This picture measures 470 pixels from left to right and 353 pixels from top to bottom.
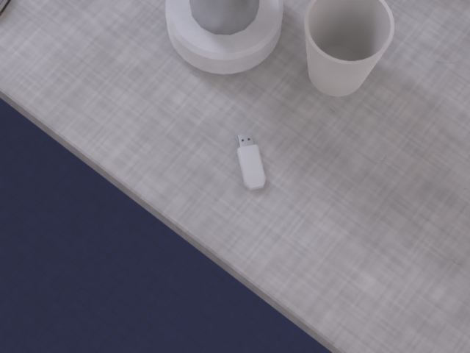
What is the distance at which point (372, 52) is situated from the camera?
74.0cm

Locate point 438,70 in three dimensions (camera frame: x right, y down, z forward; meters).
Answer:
(0.179, -0.092, 0.774)

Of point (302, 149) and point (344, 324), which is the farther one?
point (302, 149)

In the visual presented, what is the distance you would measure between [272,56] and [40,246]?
0.974 m

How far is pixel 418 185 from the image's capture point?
2.424ft

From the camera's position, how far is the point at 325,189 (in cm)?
73.7

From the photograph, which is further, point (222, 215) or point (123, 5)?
point (123, 5)

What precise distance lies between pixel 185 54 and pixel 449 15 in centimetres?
24.1

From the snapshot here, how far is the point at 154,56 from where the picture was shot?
0.776 metres

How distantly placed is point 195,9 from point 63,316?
38.96 inches

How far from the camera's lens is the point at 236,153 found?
0.747 meters

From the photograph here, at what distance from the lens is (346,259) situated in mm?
717

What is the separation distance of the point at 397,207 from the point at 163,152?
20.1cm

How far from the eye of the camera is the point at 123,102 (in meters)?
0.761

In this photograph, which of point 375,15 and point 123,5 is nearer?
point 375,15

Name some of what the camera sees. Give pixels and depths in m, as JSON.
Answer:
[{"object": "cup", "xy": [345, 41], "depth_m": 0.769}]

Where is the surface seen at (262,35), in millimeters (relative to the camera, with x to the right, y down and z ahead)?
(23, -119, 744)

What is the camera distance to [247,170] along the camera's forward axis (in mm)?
732
